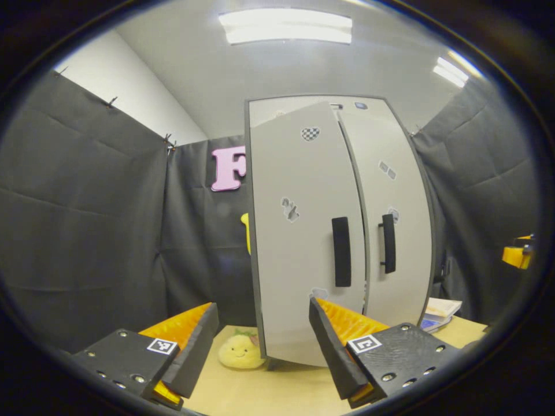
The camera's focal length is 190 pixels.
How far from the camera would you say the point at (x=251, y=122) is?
approximately 0.577 m

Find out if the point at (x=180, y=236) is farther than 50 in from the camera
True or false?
false

